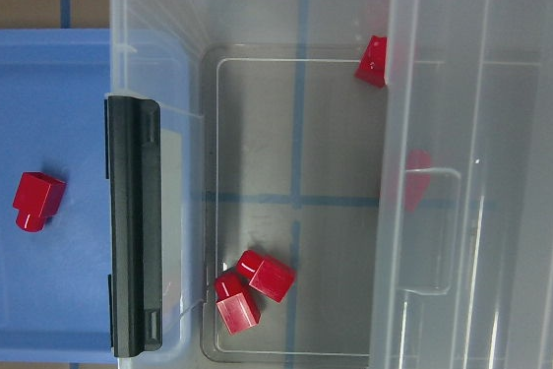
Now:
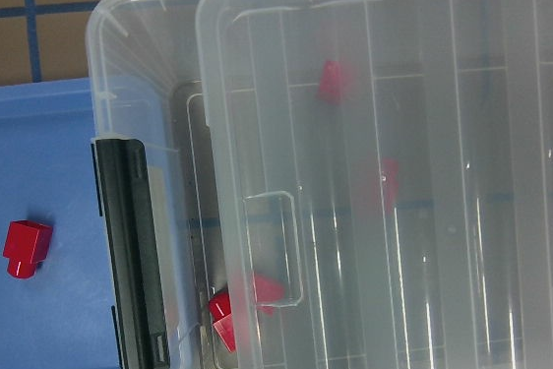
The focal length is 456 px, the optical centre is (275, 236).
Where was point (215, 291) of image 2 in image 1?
[224, 269]
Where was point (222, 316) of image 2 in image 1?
[227, 296]
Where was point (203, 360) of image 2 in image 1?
[202, 338]
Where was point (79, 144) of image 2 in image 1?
[101, 99]
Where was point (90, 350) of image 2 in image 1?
[90, 313]
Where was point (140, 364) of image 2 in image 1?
[130, 339]
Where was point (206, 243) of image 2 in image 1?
[220, 219]
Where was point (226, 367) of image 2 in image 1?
[226, 348]
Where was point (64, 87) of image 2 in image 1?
[91, 36]
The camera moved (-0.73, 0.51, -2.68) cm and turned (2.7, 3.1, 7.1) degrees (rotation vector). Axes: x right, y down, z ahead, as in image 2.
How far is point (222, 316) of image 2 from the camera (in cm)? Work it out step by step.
Same point in image 1: (227, 296)
Lens distortion: small
With the camera's turn undone = (227, 296) rotated by (-2.7, -3.1, -7.1) degrees = (211, 326)
Shift in x = 211 - 222 = -11 px
Pixels from centre = 211 - 275 = -64 px
Depth = (focal length · move right - pixels from centre · move ahead) / shift = (456 · (-0.73) - (-64) · (-2.68)) / (-11) = (-332.88 - 171.52) / (-11) = -504.4 / (-11) = 45.9 cm
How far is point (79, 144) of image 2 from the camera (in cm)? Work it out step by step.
Same point in image 1: (101, 99)
Lens distortion: small
With the camera's turn undone = (101, 99) rotated by (-2.7, -3.1, -7.1) degrees = (60, 143)
Shift in x = 60 - 79 = -19 px
Pixels from centre = 60 - 275 = -215 px
Depth = (focal length · move right - pixels from centre · move ahead) / shift = (456 · (-0.73) - (-215) · (-2.68)) / (-19) = (-332.88 - 576.2) / (-19) = -909.08 / (-19) = 47.8 cm
